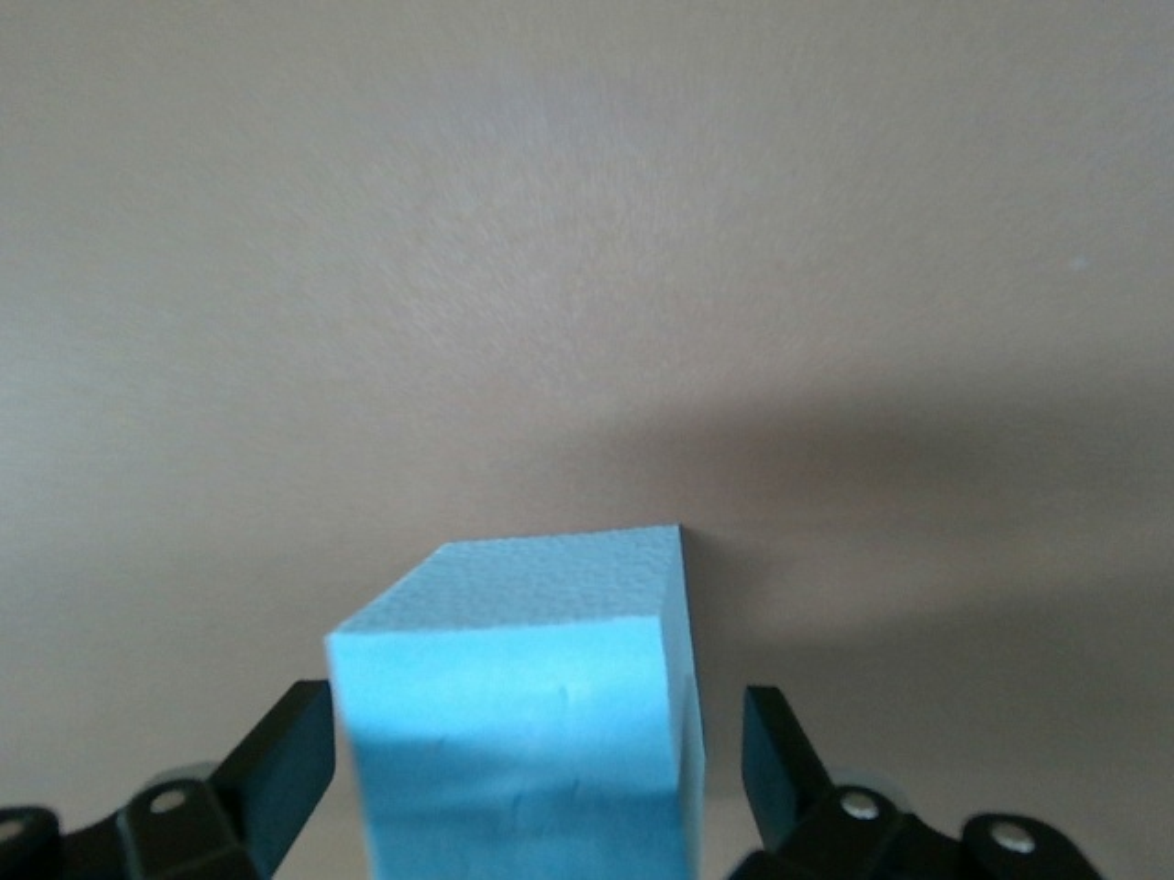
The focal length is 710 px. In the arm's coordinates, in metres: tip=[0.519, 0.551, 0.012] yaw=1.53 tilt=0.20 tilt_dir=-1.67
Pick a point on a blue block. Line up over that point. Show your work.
Blue block: at (516, 686)
Where the gripper would land: (544, 701)
Gap right in the picture ≈ 0.007 m, after correcting for the viewing angle (in raw pixels, the point is left of the landing spot)
Gap up in the picture ≈ 0.023 m
Picture right, in the arm's axes = (cos(yaw), sin(yaw)) = (cos(1.53), sin(1.53)) = (0.041, 0.999)
Picture up, in the arm's axes = (-sin(yaw), cos(yaw)) = (-0.999, 0.041)
Move = gap right × picture right + gap up × picture up = 0.007 × (0.041, 0.999) + 0.023 × (-0.999, 0.041) = (-0.023, 0.008) m
Target = tip + move = (0.519, 0.551) + (-0.023, 0.008) = (0.496, 0.559) m
Length of the move = √((-0.023)² + 0.008²) = 0.024 m
Already lined up (within 0.02 m)? 0.024 ≥ 0.02, so no
